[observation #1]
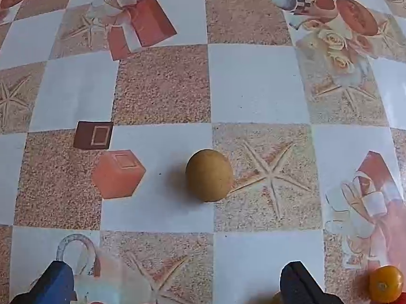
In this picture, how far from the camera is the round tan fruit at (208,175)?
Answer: I'd estimate 5.7 inches.
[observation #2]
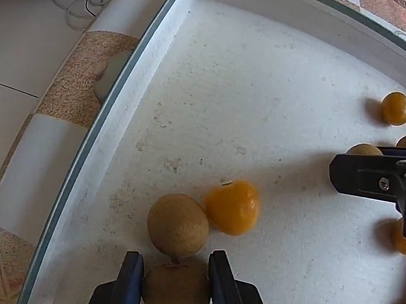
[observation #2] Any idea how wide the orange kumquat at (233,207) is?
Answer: I'd estimate 0.9 inches.
